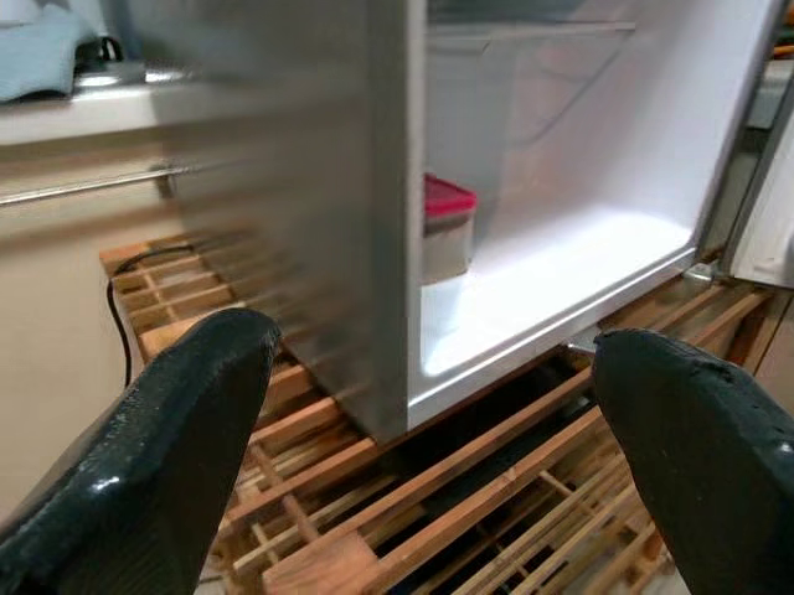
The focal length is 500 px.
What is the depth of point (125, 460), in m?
0.057
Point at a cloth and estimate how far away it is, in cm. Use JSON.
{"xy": [37, 50], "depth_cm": 50.4}
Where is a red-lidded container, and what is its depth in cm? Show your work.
Pixel: (450, 205)
Endpoints: (449, 277), (451, 183)
Apparent size = √((451 − 449)² + (277 − 183)²) = 94 px
Physical size ≈ 8.4 cm
Distance = focal length × physical size / apparent size = 500 × 8.4 / 94 = 44.7 cm
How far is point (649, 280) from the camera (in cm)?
46.2
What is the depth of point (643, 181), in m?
0.505
